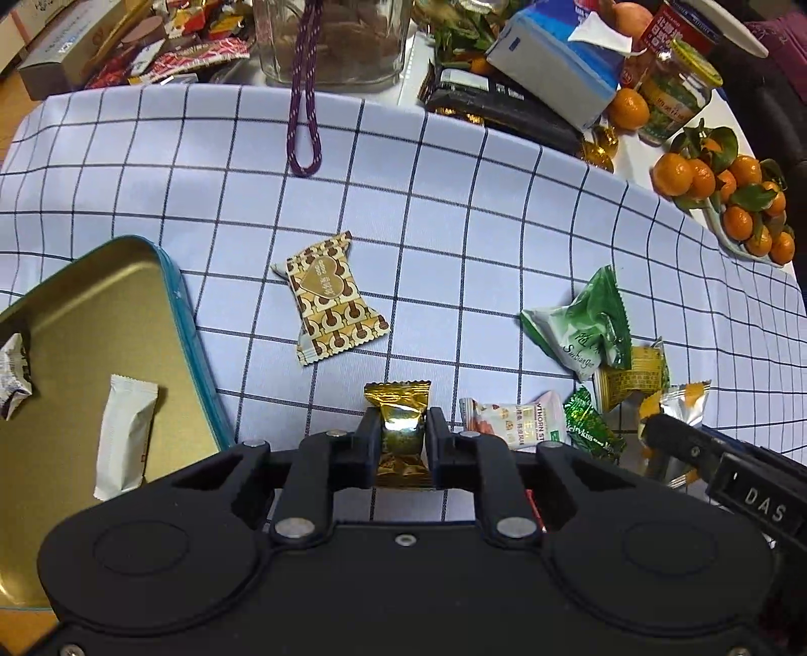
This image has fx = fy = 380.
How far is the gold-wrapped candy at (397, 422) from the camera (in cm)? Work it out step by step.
Actual size ≈ 4.4 cm
Endpoints: (397, 382), (398, 487)
Size in pixels = √((398 - 397)² + (487 - 382)²) = 105 px
Depth = focal length · actual size / size in pixels = 380 · 4.4 / 105 = 15.9 cm
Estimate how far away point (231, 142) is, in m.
0.21
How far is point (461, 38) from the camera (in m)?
0.25
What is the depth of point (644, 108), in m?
0.26
